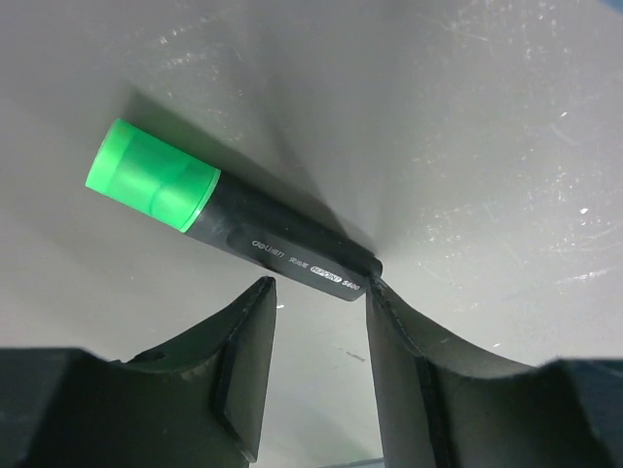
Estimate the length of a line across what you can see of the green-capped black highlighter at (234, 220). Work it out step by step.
True span ≈ 2.4 cm
Edge pixels: (221, 249), (251, 187)
Span in pixels = √((251 − 221)² + (249 − 187)²) = 69 px
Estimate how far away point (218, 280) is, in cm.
16.6
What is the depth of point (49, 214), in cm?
14.0
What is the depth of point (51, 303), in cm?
17.8
